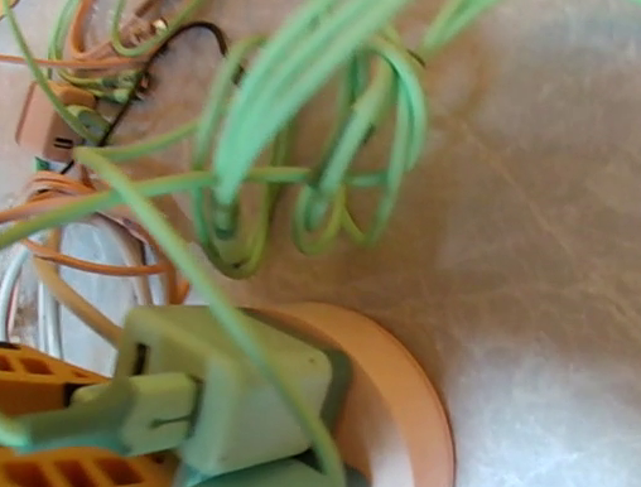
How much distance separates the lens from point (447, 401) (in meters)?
0.15

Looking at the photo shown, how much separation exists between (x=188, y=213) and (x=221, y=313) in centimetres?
11.3

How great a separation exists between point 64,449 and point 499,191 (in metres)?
0.13

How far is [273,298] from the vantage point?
183mm

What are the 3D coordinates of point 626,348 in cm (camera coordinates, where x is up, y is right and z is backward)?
(-2.5, 8.0, -12.0)

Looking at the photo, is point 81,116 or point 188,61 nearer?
point 188,61

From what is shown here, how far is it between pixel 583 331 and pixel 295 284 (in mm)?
94

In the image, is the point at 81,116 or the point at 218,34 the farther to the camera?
the point at 81,116

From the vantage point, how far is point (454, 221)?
0.15 meters

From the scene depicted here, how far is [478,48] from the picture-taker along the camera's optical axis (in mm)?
149

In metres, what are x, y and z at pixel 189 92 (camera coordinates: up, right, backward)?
(0.066, -0.056, -0.217)

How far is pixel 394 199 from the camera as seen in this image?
0.526 ft

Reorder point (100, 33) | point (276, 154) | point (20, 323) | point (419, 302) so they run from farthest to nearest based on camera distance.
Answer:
point (20, 323) > point (100, 33) > point (276, 154) > point (419, 302)

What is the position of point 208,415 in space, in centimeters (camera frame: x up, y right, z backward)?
(-3.3, -2.2, -9.9)

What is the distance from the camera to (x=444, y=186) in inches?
6.01

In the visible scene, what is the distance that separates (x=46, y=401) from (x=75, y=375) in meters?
0.01

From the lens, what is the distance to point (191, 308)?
0.12 meters

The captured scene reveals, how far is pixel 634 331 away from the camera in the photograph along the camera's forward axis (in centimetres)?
11.9

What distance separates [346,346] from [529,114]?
83 millimetres

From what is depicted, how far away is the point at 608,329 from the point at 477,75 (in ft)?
0.27

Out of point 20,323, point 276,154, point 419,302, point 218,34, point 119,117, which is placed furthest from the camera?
point 20,323

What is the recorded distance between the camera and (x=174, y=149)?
21.9 centimetres

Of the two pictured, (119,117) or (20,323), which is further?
(20,323)
